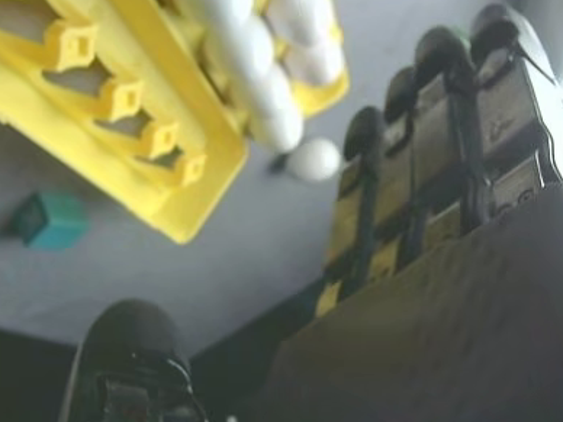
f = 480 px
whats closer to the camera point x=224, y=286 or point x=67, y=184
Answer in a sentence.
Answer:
I'd say point x=67, y=184.
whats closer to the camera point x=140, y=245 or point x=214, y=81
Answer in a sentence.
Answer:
I'd say point x=214, y=81.
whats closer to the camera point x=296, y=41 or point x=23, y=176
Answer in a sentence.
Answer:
I'd say point x=296, y=41.
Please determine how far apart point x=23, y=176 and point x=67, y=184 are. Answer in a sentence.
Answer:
It's about 0.030 metres.
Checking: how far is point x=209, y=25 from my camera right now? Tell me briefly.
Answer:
About 0.266 metres from the camera.
